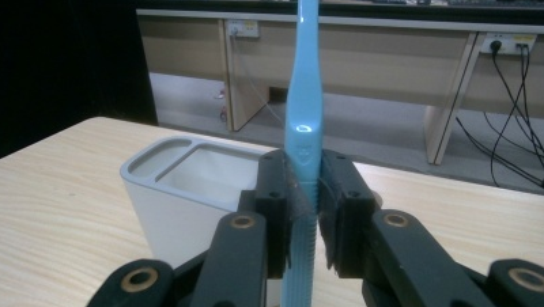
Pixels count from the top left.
How far does the surface at x=30, y=34 lie from the point of view of this shot (cm)? 108.7cm.
Next, the distance between the surface at x=299, y=245 and the toothbrush handle at x=303, y=128. (Unit: cm) 3.8cm.
Camera distance of the surface at x=201, y=208 (cm)? 21.1cm.
